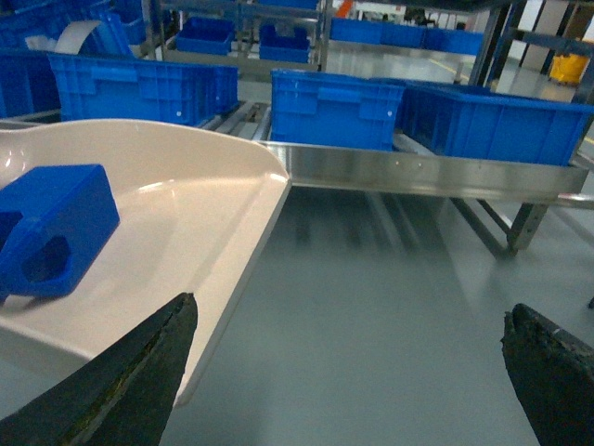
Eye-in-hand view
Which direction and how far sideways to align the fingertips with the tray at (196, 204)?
0.100 m to the left

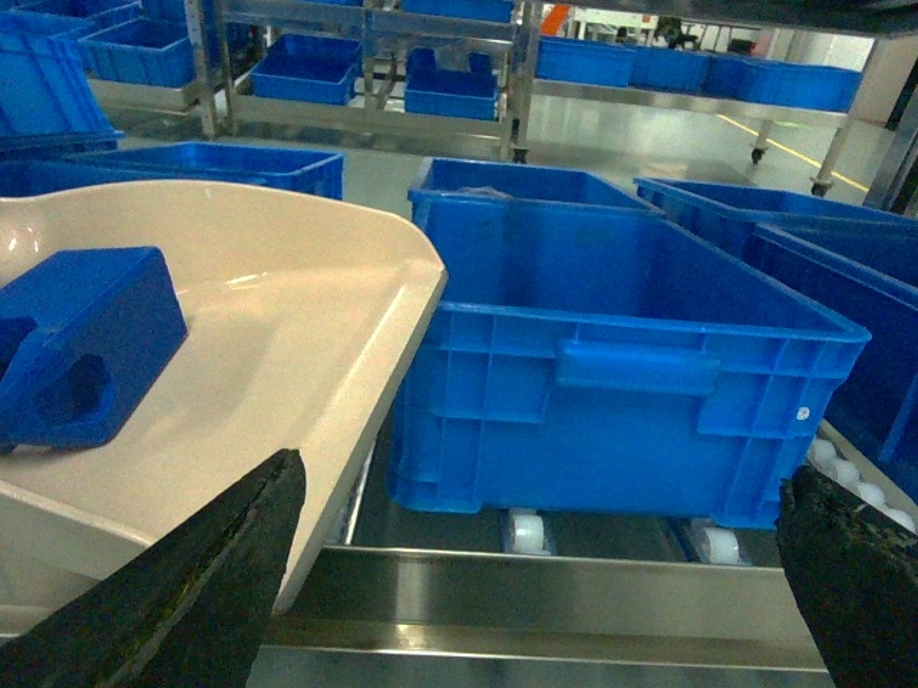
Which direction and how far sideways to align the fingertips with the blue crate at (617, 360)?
0.081 m to the right

